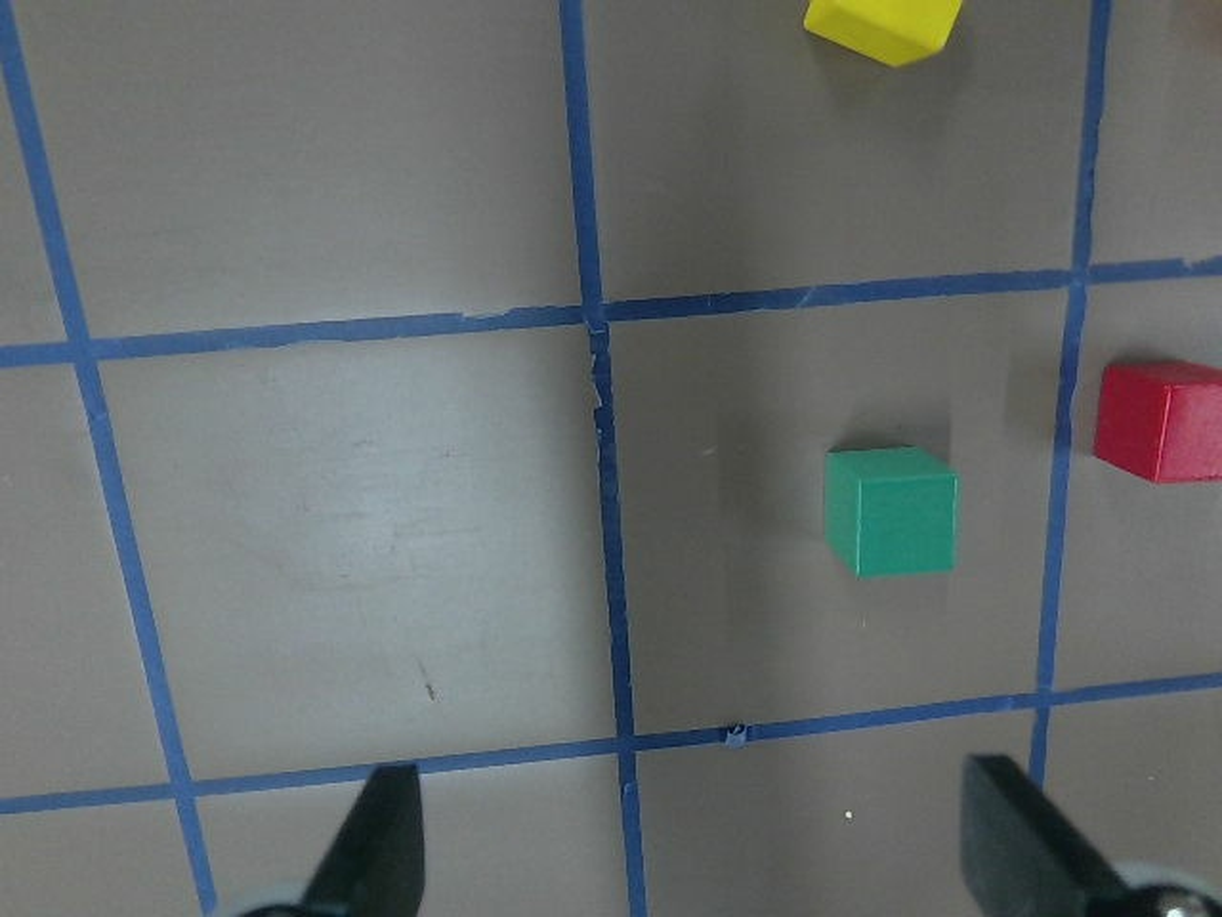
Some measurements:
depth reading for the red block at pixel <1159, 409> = 41 centimetres.
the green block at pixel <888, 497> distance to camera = 41 centimetres.
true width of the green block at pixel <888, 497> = 6 centimetres.
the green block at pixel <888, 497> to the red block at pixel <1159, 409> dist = 13 centimetres.
